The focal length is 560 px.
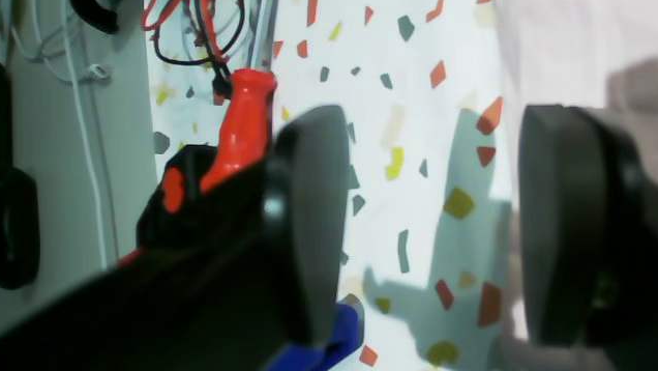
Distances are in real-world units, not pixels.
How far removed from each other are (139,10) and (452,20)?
29.1cm

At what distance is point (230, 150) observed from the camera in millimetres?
259

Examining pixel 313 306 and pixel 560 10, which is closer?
pixel 313 306

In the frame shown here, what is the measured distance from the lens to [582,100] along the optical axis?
141 millimetres

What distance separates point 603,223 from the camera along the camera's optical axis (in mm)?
73

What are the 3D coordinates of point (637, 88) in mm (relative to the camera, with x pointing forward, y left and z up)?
(129, -77, 24)

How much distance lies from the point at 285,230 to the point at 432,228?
11.0cm

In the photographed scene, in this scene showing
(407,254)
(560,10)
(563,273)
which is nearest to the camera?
(563,273)

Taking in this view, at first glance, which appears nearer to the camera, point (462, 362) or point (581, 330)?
point (581, 330)

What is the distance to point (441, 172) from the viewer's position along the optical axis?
0.184 meters

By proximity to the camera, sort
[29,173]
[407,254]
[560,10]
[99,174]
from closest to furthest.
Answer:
1. [560,10]
2. [407,254]
3. [99,174]
4. [29,173]

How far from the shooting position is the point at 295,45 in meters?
0.261

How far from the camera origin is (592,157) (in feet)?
0.250

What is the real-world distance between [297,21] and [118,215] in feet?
0.748

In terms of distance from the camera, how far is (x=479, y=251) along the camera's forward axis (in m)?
0.169

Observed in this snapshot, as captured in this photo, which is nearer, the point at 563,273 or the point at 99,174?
the point at 563,273

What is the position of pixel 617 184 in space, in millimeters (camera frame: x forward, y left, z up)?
(73, -41, 0)

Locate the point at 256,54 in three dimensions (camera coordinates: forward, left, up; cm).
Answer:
(27.2, 3.2, 6.0)

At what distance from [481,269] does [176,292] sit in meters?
0.115

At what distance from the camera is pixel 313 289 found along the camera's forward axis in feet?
0.300

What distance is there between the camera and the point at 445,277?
0.591ft

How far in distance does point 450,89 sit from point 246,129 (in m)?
0.108

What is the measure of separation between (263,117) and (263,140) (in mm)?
10
